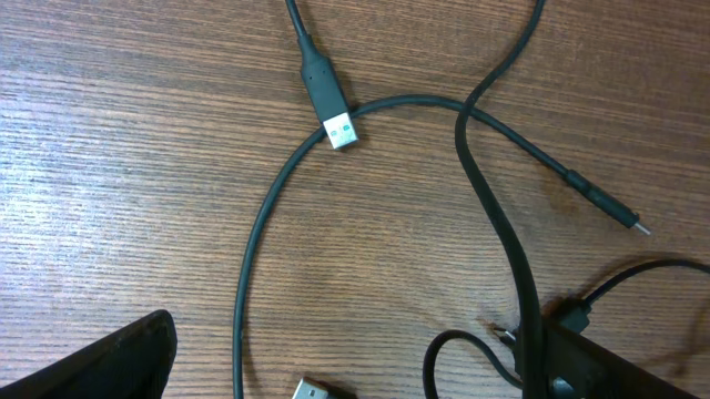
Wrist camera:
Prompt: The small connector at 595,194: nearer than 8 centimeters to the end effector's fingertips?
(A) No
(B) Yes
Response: A

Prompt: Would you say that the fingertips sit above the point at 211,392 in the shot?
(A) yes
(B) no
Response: A

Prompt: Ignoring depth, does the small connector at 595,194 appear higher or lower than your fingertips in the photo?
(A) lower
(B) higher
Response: B

